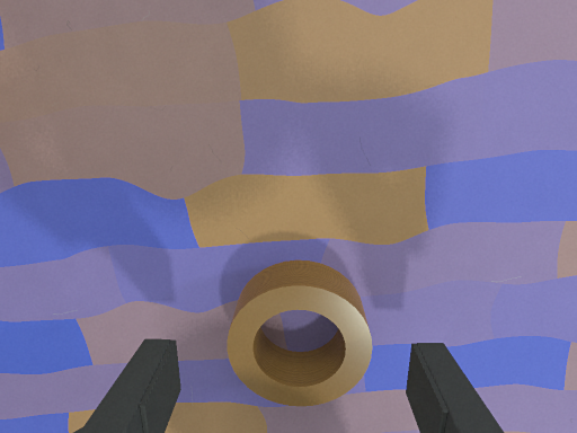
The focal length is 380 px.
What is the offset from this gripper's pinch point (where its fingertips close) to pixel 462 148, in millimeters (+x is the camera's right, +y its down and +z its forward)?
(56, -71, 2)

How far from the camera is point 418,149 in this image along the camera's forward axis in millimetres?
128

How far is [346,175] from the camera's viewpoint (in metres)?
0.13

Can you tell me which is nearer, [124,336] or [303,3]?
[303,3]

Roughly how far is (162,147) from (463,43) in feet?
0.33

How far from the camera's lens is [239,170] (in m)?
0.13

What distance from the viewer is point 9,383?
167 millimetres

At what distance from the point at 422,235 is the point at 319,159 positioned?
0.151ft

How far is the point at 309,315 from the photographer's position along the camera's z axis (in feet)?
0.49

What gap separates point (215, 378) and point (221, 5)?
5.50 inches

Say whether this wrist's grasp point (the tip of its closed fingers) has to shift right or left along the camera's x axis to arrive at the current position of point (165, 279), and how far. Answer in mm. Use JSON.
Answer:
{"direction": "left", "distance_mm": 49}

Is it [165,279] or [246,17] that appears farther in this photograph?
[165,279]

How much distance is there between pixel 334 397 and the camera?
5.47 inches

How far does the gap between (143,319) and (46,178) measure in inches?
2.50

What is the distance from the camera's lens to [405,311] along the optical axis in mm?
148

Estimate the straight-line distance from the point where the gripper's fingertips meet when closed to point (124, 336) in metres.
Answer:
0.07

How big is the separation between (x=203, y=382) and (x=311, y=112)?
0.12m

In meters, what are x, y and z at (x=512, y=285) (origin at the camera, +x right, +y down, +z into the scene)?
(0.083, 0.026, 0.143)

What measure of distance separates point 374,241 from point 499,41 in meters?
0.07

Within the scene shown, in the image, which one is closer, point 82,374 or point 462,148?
point 462,148

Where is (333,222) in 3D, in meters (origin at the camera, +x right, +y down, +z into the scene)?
(0.016, 0.002, 0.137)

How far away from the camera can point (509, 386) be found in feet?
0.52

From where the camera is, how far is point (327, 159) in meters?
0.13

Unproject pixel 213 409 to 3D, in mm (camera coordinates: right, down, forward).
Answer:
(-33, 84, 168)

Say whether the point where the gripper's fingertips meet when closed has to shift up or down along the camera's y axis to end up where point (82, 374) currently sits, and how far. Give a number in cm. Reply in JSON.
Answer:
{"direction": "down", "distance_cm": 1.8}
